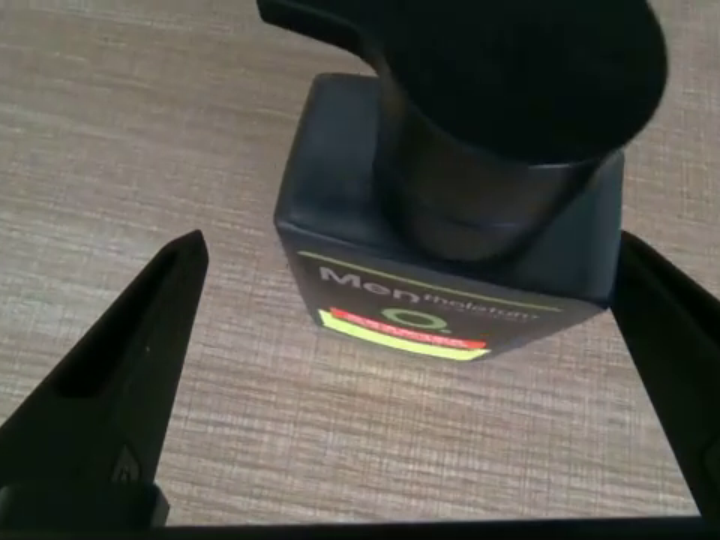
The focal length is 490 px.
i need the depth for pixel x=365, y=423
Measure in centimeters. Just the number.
16.6

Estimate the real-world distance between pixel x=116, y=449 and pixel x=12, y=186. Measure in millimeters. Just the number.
158

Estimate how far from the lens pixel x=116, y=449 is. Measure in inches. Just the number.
2.8

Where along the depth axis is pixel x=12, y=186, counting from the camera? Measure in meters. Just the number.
0.181

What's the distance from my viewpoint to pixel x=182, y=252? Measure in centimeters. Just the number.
10.5

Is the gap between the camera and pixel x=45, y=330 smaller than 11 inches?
Yes.

